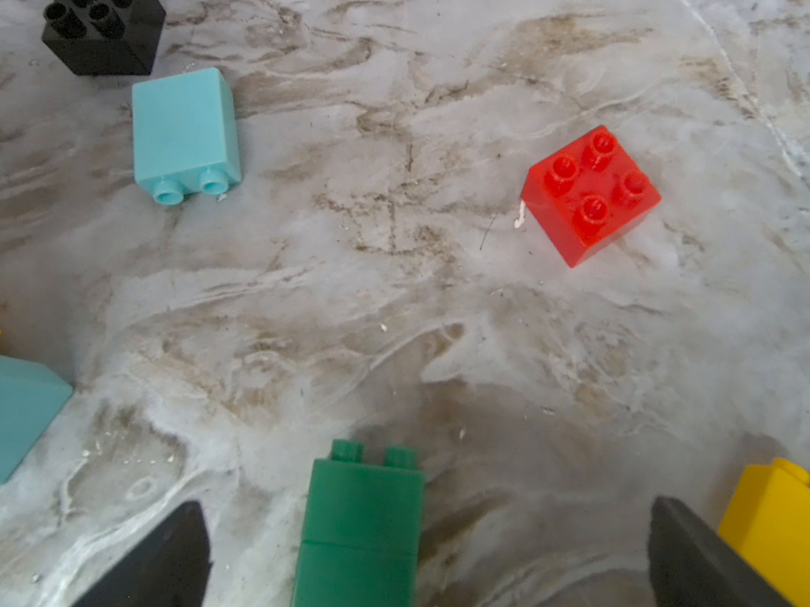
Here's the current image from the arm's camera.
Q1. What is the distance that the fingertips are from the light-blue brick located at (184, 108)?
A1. 15.5 cm

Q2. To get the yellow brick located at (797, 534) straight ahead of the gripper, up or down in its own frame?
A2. Down

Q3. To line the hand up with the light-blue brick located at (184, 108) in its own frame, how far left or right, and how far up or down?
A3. Left by 9.0 cm, up by 4.9 cm

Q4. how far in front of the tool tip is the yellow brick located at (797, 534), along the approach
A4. 2.4 cm

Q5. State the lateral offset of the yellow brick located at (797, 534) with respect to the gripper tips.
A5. Right by 9.7 cm

